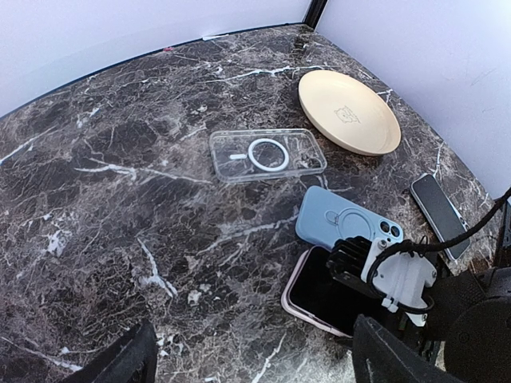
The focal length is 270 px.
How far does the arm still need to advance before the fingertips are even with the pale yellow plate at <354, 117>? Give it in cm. Around 40.0 centimetres to go.
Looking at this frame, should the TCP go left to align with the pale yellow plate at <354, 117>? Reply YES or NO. NO
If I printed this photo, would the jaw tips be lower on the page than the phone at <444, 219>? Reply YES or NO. YES.
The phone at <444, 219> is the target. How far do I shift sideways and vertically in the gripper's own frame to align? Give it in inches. The in-plane displacement from the gripper axis to the phone at <444, 219> amounts to 12.3 inches to the right and 4.0 inches down.
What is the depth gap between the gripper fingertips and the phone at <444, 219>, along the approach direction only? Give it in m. Around 0.257 metres forward.
